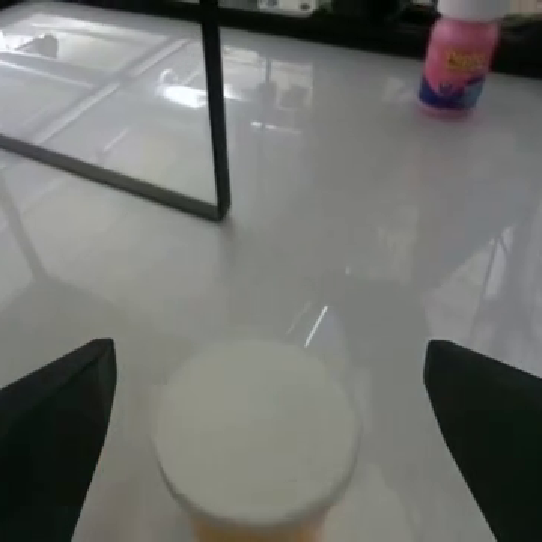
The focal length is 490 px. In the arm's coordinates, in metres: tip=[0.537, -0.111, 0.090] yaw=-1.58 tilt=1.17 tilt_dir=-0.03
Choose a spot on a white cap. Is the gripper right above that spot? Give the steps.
White cap: at (255, 429)
Going straight down, the gripper lands at: (271, 378)
Gap right in the picture ≈ -0.004 m
Gap up in the picture ≈ -0.013 m
Picture right, in the arm's axes = (cos(yaw), sin(yaw)) = (cos(-1.58), sin(-1.58)) = (-0.009, -1.000)
Picture up, in the arm's axes = (-sin(yaw), cos(yaw)) = (1.000, -0.009)
Move = gap right * picture right + gap up * picture up = -0.004 * (-0.009, -1.000) + (-0.013) * (1.000, -0.009) = (-0.013, 0.004) m
Target = tip + move = (0.537, -0.111) + (-0.013, 0.004) = (0.524, -0.107) m
Length of the move = sqrt((-0.013)^2 + 0.004^2) = 0.014 m
Lined up (within 0.02 m)? 0.014 < 0.02, so yes
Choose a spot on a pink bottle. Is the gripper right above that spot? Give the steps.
Pink bottle: at (458, 60)
Going straight down, the gripper lands at: (271, 378)
Gap right in the picture ≈ 0.127 m
Gap up in the picture ≈ 0.230 m
Picture right, in the arm's axes = (cos(yaw), sin(yaw)) = (cos(-1.58), sin(-1.58)) = (-0.009, -1.000)
Picture up, in the arm's axes = (-sin(yaw), cos(yaw)) = (1.000, -0.009)
Move = gap right * picture right + gap up * picture up = 0.127 * (-0.009, -1.000) + 0.230 * (1.000, -0.009) = (0.229, -0.129) m
Target = tip + move = (0.537, -0.111) + (0.229, -0.129) = (0.766, -0.240) m
Length of the move = sqrt(0.229^2 + (-0.129)^2) = 0.263 m
Lined up (within 0.02 m)? 0.263 >= 0.02, so no
